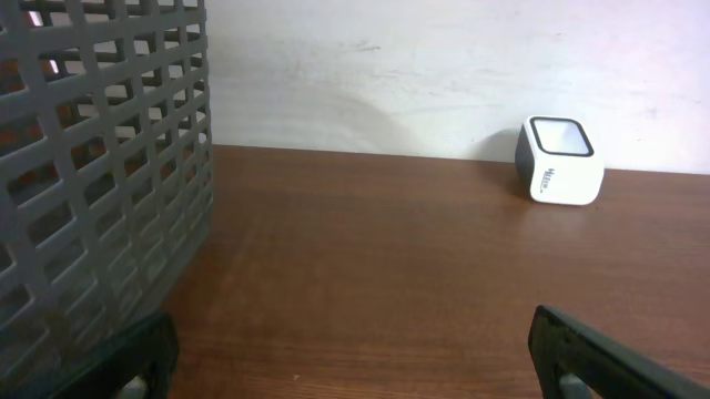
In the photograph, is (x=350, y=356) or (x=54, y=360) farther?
(x=350, y=356)

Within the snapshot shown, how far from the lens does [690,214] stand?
489 mm

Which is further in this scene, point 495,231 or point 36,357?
point 495,231

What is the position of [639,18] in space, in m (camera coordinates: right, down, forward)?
(0.401, -0.258, 0.504)

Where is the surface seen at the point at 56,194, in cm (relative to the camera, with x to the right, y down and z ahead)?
(-14.8, -0.3, 17.6)

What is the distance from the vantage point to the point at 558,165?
1.556 ft

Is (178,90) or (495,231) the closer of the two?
(178,90)

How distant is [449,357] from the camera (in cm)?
28.4

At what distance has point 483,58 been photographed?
1.795 ft

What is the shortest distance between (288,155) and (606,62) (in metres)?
0.513

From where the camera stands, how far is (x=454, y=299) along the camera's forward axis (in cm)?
33.8

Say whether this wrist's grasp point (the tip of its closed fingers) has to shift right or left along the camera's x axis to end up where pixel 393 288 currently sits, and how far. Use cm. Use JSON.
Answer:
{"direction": "right", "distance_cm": 3.7}

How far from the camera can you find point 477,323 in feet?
1.033

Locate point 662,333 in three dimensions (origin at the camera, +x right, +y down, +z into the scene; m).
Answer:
(0.268, 0.116, 0.311)

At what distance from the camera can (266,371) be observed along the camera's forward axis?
26.7 cm

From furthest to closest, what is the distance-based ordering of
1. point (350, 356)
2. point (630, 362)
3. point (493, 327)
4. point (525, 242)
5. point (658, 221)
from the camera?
point (658, 221), point (525, 242), point (493, 327), point (350, 356), point (630, 362)

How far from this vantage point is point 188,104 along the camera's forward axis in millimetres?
303

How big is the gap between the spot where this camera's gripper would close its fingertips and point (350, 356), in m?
0.206

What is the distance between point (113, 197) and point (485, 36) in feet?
1.712

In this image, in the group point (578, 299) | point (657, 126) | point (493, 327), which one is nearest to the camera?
point (493, 327)

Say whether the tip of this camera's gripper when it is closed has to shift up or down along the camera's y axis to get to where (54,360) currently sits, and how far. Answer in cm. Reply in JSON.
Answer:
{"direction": "down", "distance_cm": 5.2}

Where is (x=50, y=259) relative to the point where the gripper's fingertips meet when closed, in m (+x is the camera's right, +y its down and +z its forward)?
(-0.153, -0.004, 0.084)

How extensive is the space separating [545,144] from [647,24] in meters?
0.227

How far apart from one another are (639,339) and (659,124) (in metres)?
0.436

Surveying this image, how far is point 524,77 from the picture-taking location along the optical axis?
555 millimetres

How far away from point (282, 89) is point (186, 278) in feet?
1.192
